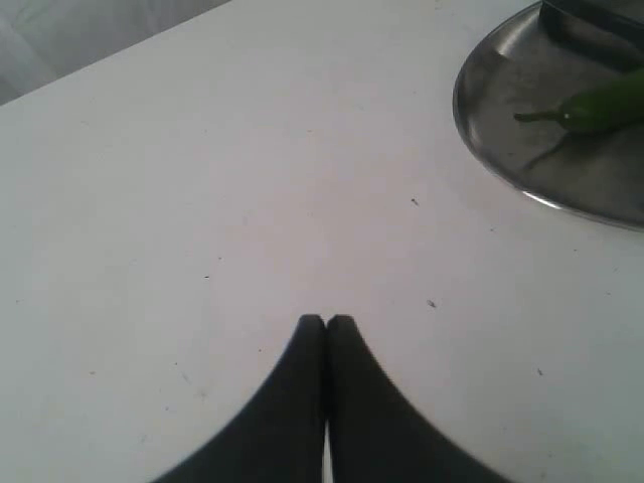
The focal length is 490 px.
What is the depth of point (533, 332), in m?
0.22
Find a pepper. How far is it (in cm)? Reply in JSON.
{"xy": [611, 106], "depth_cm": 28.6}
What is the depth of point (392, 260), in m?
0.27
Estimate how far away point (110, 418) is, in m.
0.25
